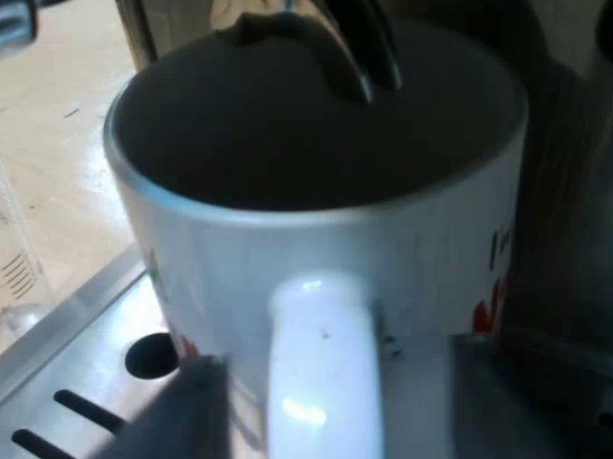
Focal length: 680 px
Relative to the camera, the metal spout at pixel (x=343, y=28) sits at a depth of 116 mm.
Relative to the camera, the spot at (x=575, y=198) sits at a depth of 159 mm.
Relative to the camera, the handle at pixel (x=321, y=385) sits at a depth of 95 mm.
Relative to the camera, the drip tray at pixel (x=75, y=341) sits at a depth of 221 mm.
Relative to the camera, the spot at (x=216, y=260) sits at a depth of 115 mm.
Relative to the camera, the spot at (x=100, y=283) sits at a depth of 244 mm.
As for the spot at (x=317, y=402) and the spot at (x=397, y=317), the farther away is the spot at (x=397, y=317).
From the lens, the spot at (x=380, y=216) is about 112 mm away.
